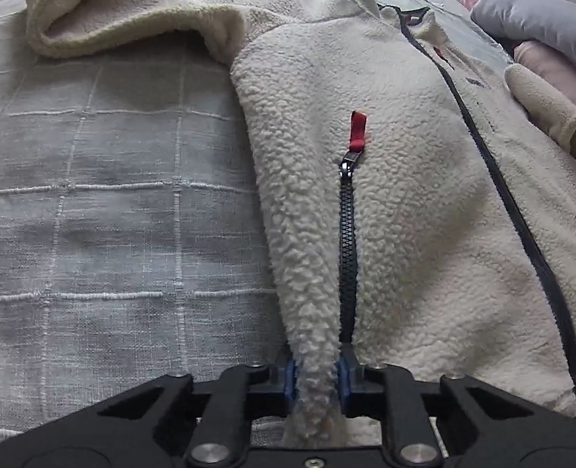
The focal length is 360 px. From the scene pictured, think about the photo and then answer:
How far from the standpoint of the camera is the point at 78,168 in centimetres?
17.5

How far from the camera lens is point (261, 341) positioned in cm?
15.7

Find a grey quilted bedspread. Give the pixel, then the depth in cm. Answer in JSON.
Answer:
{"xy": [82, 231], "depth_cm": 15.7}

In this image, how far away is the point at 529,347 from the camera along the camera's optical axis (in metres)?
0.180

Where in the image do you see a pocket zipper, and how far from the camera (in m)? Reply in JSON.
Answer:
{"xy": [347, 249], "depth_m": 0.172}

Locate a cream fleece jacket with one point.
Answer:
[420,231]

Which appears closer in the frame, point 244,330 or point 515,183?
point 244,330

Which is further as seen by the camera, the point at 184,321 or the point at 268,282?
the point at 268,282

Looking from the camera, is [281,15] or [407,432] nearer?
[407,432]

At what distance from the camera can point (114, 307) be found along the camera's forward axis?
14.3 centimetres

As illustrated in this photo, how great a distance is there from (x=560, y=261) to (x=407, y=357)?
0.213 m

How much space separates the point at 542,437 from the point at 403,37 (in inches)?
20.39

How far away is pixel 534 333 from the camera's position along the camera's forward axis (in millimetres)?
188

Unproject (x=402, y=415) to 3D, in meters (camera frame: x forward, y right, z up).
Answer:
(0.068, 0.025, -0.040)

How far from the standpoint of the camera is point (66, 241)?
152 mm

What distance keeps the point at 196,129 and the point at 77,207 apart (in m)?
0.092

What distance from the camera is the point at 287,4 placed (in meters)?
0.381

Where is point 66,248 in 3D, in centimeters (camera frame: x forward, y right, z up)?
(15.0, -10.9, -0.4)

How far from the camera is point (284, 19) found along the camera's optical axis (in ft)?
1.077

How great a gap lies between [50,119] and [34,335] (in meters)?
0.143
